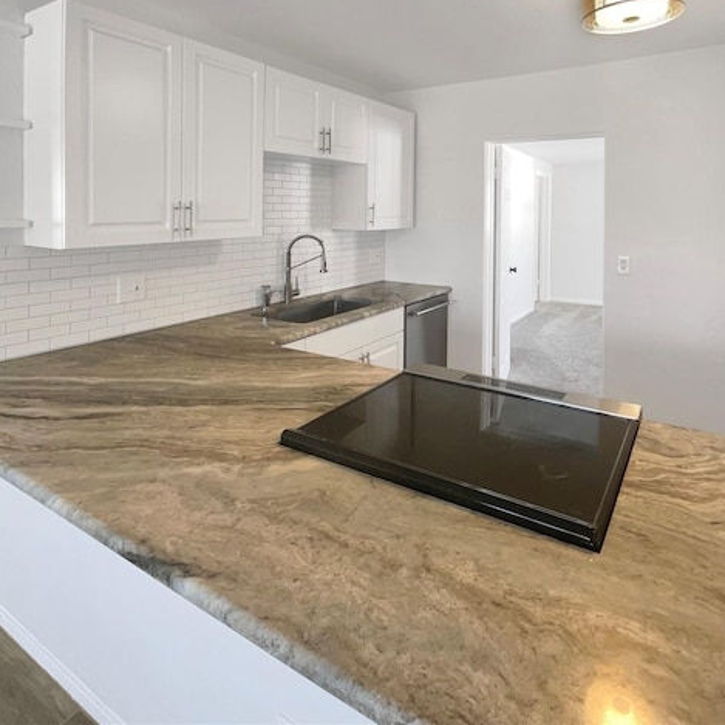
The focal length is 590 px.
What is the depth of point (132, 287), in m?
2.664
